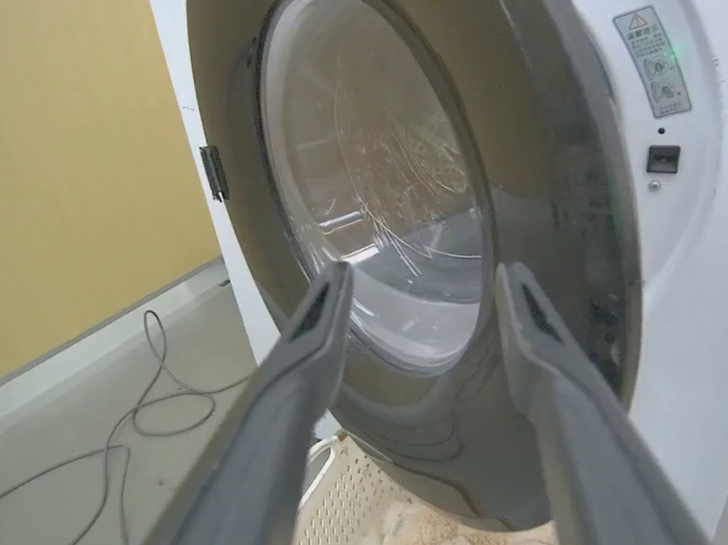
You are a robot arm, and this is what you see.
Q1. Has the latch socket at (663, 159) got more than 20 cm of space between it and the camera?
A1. Yes

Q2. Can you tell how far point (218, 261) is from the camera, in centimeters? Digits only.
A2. 136.5

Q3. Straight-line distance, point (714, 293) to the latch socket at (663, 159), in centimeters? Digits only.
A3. 11.7

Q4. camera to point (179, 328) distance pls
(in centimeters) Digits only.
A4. 121.2

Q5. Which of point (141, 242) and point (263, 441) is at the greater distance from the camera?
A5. point (141, 242)

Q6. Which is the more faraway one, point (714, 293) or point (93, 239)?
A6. point (93, 239)

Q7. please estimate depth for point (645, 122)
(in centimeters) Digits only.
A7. 33.2

